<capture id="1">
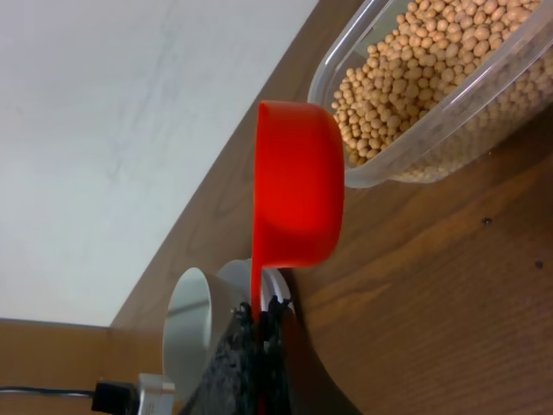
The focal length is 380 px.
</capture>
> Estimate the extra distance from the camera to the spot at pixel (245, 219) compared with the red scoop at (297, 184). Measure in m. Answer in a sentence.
The extra depth of the spot at pixel (245, 219) over the red scoop at (297, 184) is 0.382 m.
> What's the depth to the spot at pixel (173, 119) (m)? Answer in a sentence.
The distance between the lens and the spot at pixel (173, 119) is 0.548 m.
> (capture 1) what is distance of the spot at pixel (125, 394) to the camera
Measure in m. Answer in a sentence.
The range from the camera to the spot at pixel (125, 394) is 0.266 m.
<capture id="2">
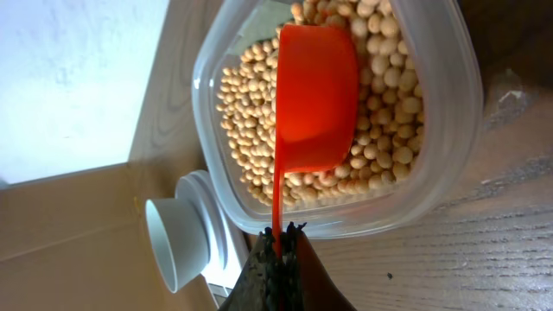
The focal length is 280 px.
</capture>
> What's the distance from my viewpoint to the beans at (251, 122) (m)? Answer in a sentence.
The beans at (251, 122) sits 0.175 m from the camera.
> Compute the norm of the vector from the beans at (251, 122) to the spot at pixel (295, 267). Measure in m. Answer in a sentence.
Going straight from the beans at (251, 122) to the spot at pixel (295, 267) covers 0.118 m.
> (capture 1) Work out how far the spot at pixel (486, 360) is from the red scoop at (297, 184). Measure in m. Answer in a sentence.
From the spot at pixel (486, 360) to the red scoop at (297, 184) it is 0.175 m.
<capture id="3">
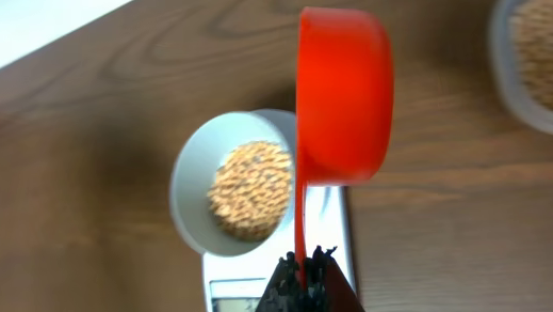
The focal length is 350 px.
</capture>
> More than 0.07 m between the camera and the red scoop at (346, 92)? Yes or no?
Yes.
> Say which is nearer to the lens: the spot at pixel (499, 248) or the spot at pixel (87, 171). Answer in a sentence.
For the spot at pixel (499, 248) versus the spot at pixel (87, 171), closer to the camera is the spot at pixel (499, 248).
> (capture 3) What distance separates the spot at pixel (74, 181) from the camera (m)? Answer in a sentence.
The camera sees the spot at pixel (74, 181) at a depth of 0.526 m.
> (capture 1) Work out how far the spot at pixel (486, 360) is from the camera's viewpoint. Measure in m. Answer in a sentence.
Measured from the camera, the spot at pixel (486, 360) is 0.207 m away.
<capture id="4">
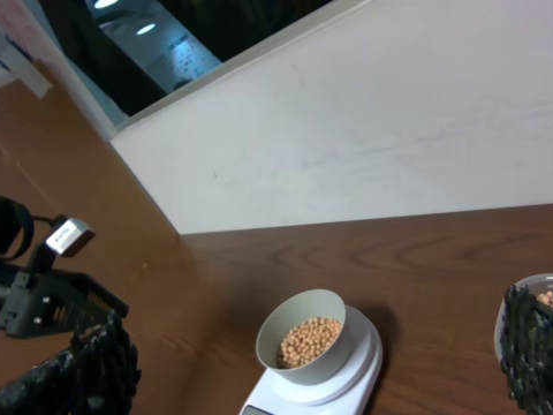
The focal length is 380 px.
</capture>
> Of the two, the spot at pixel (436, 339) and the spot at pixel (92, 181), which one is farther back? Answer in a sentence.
In this photo, of the spot at pixel (436, 339) and the spot at pixel (92, 181), the more distant one is the spot at pixel (92, 181).
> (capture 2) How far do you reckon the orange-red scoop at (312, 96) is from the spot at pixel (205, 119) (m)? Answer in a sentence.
In the real scene, the orange-red scoop at (312, 96) and the spot at pixel (205, 119) are separated by 0.112 m, point to point.
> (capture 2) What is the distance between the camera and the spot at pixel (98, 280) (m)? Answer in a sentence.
The spot at pixel (98, 280) has a depth from the camera of 0.945 m.
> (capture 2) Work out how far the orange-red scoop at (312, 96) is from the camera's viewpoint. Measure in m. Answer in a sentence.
The camera sees the orange-red scoop at (312, 96) at a depth of 0.100 m.
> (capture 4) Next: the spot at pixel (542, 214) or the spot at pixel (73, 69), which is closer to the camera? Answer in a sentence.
From the camera's viewpoint, the closer of the spot at pixel (542, 214) and the spot at pixel (73, 69) is the spot at pixel (542, 214).
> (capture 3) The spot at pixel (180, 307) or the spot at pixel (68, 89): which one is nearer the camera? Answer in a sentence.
Between the spot at pixel (180, 307) and the spot at pixel (68, 89), the one closer to the camera is the spot at pixel (180, 307).
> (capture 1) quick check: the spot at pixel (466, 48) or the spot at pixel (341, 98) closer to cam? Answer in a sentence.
Looking at the spot at pixel (466, 48) and the spot at pixel (341, 98), the camera sits closer to the spot at pixel (466, 48).
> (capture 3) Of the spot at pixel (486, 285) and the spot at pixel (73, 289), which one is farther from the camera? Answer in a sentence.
Between the spot at pixel (486, 285) and the spot at pixel (73, 289), the one that lies farther from the camera is the spot at pixel (73, 289).
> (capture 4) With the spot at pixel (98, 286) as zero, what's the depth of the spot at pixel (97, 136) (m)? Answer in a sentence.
Depth-wise, the spot at pixel (97, 136) exceeds the spot at pixel (98, 286) by 0.599 m.
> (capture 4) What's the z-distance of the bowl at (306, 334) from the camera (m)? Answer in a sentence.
The range from the camera to the bowl at (306, 334) is 0.481 m.
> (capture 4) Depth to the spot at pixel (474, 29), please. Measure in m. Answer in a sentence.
From the lens, the spot at pixel (474, 29) is about 0.440 m away.
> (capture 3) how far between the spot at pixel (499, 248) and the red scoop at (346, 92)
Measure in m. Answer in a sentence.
The distance from the spot at pixel (499, 248) to the red scoop at (346, 92) is 0.236 m.
